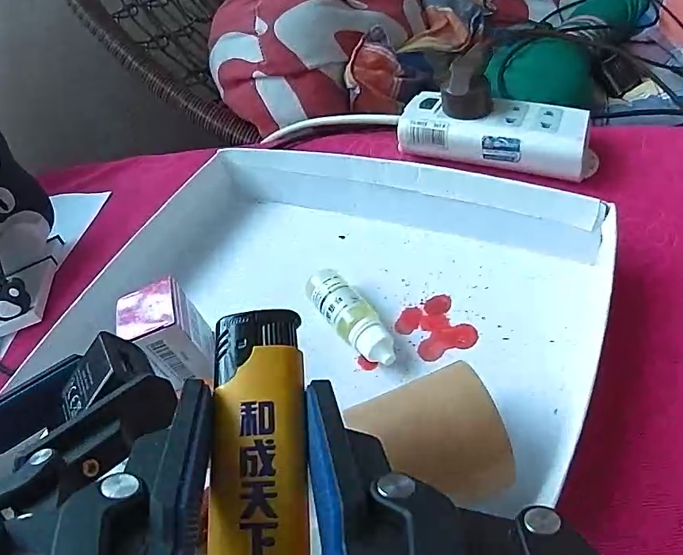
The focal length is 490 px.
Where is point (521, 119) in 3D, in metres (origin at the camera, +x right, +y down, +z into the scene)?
(0.113, -0.094, 0.274)

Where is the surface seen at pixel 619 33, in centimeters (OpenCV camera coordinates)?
(31.9, -25.8, 42.4)

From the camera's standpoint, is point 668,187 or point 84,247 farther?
point 84,247

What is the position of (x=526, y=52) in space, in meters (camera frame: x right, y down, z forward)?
(0.174, -0.197, 0.383)

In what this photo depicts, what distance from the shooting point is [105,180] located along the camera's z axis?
41.5 centimetres

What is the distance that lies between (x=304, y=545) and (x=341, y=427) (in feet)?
0.095

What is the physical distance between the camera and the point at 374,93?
37.7cm

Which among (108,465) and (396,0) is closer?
(108,465)

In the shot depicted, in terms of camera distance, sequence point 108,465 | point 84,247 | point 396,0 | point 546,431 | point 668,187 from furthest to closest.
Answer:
point 396,0, point 84,247, point 668,187, point 546,431, point 108,465

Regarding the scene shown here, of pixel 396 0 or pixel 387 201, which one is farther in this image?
pixel 396 0

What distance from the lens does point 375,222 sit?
0.940 ft

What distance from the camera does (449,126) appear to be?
0.944 ft

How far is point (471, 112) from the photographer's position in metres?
0.281

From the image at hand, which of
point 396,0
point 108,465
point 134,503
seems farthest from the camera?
point 396,0

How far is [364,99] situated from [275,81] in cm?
7.3

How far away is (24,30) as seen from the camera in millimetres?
456

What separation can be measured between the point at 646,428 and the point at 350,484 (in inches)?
6.16

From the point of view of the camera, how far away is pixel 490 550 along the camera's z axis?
0.070 m

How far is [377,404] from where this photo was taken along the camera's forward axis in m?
0.161

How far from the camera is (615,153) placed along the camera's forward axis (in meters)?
0.275

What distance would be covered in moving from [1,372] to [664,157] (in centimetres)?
47.5

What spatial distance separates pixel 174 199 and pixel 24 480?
0.227 meters

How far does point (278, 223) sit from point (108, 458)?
21.5cm
